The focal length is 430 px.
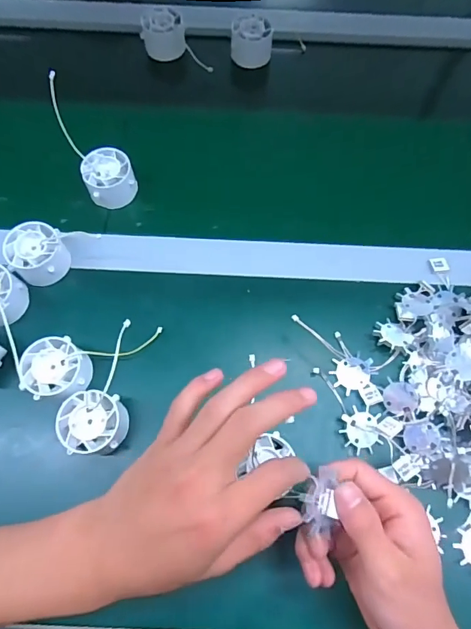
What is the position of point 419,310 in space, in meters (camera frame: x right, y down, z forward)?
(0.172, -0.004, 0.398)

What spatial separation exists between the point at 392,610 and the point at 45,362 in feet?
0.997

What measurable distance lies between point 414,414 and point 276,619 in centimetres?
19.4

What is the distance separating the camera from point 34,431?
366 mm

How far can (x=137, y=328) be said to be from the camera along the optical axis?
39.5 centimetres

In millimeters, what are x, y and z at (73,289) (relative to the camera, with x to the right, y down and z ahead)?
(-160, -25, 421)

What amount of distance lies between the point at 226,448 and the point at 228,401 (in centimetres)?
2.6

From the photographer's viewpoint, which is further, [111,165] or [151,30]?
[151,30]

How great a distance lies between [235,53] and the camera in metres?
0.523

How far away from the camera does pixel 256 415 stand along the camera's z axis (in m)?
0.246

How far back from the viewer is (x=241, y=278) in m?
0.422

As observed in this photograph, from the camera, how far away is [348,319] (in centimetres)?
41.0

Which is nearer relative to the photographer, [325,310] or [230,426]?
[230,426]

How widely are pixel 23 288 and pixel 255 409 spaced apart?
26.9 cm

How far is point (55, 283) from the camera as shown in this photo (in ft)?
1.381

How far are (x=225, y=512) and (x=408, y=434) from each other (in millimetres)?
205

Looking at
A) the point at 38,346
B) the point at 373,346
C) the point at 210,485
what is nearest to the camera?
the point at 210,485

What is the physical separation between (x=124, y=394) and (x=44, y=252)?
0.148 meters

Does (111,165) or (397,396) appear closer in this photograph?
(397,396)

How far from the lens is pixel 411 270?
429 mm

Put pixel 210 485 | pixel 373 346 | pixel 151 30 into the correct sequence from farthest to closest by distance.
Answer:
pixel 151 30, pixel 373 346, pixel 210 485

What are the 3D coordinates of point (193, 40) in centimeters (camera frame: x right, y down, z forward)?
(-5.3, -34.3, 53.5)

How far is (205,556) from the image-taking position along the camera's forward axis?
0.744ft
